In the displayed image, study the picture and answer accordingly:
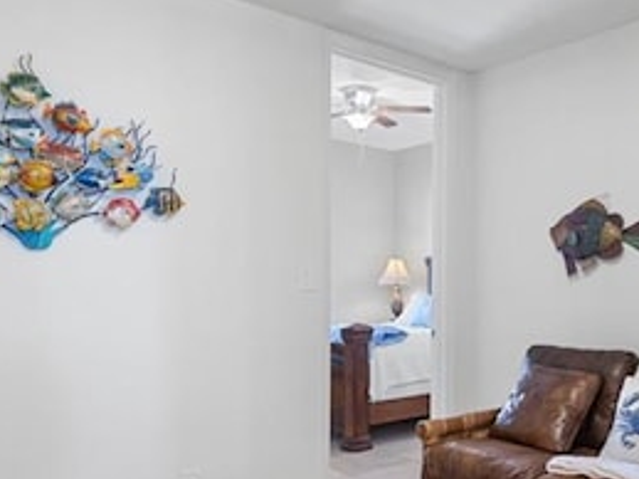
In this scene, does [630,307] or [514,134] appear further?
[514,134]

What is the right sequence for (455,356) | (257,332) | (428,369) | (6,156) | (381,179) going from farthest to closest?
(381,179), (428,369), (455,356), (257,332), (6,156)

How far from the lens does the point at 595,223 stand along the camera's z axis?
3311mm

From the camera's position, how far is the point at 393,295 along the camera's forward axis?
768 centimetres

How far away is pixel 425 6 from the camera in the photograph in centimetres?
325

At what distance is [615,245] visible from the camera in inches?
127

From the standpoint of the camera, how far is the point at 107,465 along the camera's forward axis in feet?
9.57

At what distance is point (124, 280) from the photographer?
3.01m

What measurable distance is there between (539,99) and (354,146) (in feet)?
13.2

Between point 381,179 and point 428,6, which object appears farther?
point 381,179

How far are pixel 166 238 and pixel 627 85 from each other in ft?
7.54

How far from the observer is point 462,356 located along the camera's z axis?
13.2ft

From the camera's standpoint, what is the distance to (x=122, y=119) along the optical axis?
120 inches

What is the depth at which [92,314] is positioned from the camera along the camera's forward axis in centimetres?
293

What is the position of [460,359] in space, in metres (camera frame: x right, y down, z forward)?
(0.87, 0.73, 4.02)

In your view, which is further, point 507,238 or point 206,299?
point 507,238

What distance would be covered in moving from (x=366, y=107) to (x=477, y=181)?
1.14 meters

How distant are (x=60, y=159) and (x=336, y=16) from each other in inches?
56.5

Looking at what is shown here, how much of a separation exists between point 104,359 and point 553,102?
256 cm

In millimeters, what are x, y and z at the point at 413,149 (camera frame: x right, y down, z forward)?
(1098, -991, 7666)

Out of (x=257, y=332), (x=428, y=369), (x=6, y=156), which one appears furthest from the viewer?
(x=428, y=369)

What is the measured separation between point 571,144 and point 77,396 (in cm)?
261

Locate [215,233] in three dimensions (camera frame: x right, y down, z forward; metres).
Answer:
(-0.42, -0.02, 3.23)
